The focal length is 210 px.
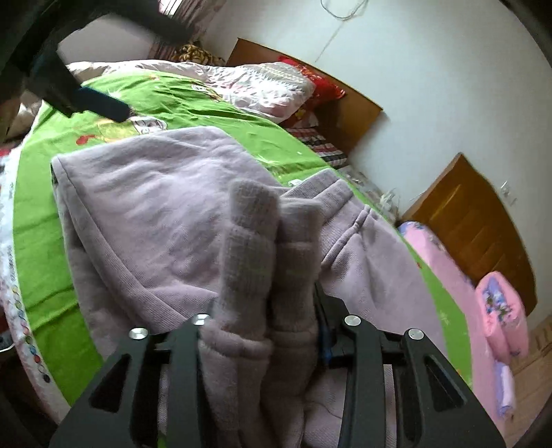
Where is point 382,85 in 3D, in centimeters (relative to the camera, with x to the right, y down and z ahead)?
(76.2, -103.1, 115.3)

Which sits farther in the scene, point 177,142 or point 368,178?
point 368,178

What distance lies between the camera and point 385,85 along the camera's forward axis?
3.735 feet

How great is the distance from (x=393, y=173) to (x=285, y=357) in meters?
1.633

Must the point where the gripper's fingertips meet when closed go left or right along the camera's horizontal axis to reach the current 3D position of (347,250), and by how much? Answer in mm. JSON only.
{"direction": "right", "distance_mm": 51}

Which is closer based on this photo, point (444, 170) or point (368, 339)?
point (368, 339)

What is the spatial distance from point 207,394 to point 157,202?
136mm

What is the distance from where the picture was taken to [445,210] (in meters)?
1.115

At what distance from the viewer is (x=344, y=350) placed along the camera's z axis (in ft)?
0.210

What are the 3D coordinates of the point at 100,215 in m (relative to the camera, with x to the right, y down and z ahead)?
(-0.125, -0.009, 0.112)

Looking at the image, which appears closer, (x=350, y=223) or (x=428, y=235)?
(x=350, y=223)

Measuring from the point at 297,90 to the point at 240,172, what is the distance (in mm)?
1144

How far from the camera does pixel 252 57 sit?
4.879 feet

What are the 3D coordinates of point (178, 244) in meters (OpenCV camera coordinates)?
(-0.064, 0.011, 0.128)

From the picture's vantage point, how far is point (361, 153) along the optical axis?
145.9cm

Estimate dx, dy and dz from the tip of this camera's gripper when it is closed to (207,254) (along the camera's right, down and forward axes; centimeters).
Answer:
(-4.6, -1.9, 0.4)

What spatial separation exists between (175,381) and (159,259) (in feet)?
0.288

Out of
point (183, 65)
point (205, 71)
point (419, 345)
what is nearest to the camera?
point (419, 345)

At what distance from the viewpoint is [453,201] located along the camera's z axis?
107.0 centimetres

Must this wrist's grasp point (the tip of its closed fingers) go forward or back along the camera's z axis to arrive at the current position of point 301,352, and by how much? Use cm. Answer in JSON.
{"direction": "back", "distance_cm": 5.8}

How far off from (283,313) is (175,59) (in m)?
2.185

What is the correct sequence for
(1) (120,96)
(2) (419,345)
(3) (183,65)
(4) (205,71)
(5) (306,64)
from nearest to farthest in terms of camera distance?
(2) (419,345) < (1) (120,96) < (3) (183,65) < (4) (205,71) < (5) (306,64)

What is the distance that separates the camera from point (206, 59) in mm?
1427

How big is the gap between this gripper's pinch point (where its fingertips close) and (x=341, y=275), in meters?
0.045

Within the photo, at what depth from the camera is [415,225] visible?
1137 mm

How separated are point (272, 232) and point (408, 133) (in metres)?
1.626

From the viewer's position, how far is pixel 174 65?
0.860m
